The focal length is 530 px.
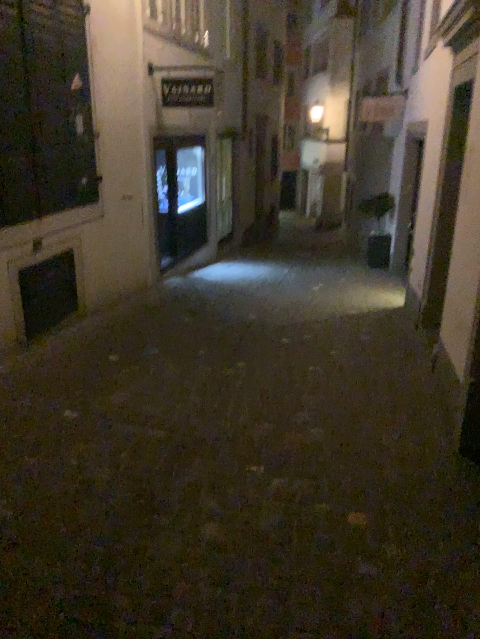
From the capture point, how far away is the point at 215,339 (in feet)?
14.5

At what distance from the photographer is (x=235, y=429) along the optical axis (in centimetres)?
315

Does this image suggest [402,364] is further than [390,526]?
Yes

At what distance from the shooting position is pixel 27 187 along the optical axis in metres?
4.28

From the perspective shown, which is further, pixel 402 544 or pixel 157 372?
pixel 157 372

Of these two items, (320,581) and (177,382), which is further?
(177,382)

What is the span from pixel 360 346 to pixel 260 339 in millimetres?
832

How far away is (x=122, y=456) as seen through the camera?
281 cm

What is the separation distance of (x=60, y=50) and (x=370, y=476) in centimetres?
413

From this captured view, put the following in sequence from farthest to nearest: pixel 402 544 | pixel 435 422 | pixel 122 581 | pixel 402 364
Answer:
pixel 402 364 > pixel 435 422 > pixel 402 544 > pixel 122 581

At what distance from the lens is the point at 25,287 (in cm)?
443

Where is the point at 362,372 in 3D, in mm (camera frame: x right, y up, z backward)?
(938, -452, -4027)

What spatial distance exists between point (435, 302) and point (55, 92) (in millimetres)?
3645

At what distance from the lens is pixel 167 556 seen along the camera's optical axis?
6.75ft

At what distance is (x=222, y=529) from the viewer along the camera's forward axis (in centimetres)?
225

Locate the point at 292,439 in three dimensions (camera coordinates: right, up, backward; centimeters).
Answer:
(31, -73, -303)

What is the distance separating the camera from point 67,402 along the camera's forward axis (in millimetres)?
3402

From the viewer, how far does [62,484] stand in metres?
2.53

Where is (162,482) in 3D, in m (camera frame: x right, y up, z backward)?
(-0.38, -0.84, -2.62)

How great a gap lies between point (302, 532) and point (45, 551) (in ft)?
3.40

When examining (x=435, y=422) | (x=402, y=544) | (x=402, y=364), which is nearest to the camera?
(x=402, y=544)

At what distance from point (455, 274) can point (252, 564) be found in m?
2.86

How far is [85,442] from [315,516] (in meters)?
1.35
